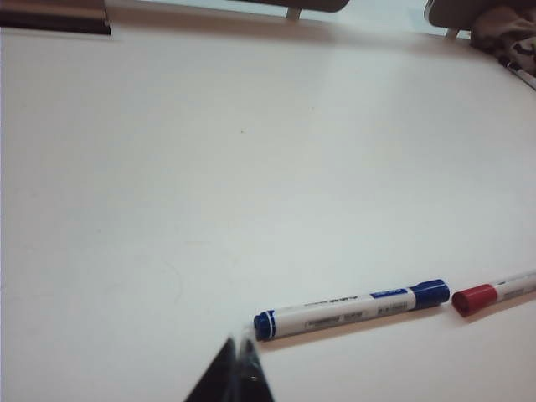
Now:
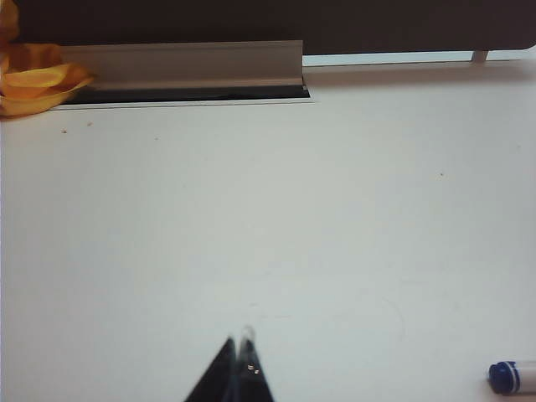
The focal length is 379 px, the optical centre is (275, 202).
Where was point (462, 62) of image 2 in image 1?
[277, 17]
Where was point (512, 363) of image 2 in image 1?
[271, 312]
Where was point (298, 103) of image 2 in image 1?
[96, 41]
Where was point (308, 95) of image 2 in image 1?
[109, 33]
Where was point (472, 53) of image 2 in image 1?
[287, 9]
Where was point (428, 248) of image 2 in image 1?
[217, 206]
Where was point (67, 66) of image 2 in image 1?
out of view
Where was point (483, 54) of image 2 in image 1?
[296, 12]
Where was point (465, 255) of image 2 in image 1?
[250, 212]
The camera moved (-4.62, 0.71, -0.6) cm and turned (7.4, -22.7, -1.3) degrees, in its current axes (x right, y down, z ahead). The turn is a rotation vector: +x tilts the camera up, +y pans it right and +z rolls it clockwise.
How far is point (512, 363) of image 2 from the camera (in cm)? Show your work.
Match in image 1: (271, 312)
Lens distortion: small
Corrected for the turn = (271, 312) rotated by (-7.4, 22.7, 1.3) degrees = (429, 381)
Parallax in x = 429 - 512 = -83 px
Pixels from centre = 429 - 275 = 154 px
Depth = (focal length × move right - pixels from centre × move ahead) / parallax = (379 × (-4.62) - 154 × (-0.6)) / (-83) = (-1750.98 - (-92.4)) / (-83) = -1658.58 / (-83) = 20.0 cm
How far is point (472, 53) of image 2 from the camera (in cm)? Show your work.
Match in image 1: (287, 9)
Lens distortion: small
Corrected for the turn = (287, 9) rotated by (-7.4, 22.7, 1.3) degrees = (447, 54)
Parallax in x = 447 - 472 = -25 px
Pixels from centre = 447 - 275 = 172 px
Depth = (focal length × move right - pixels from centre × move ahead) / parallax = (379 × (-4.62) - 172 × (-0.6)) / (-25) = (-1750.98 - (-103.2)) / (-25) = -1647.78 / (-25) = 65.9 cm
